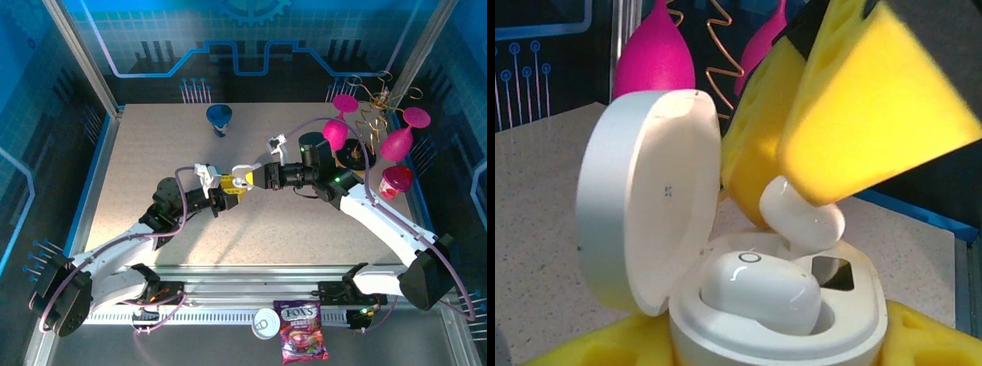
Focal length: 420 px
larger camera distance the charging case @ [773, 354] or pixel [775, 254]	pixel [775, 254]
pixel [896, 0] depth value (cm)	7.9
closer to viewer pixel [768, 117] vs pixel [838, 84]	pixel [838, 84]
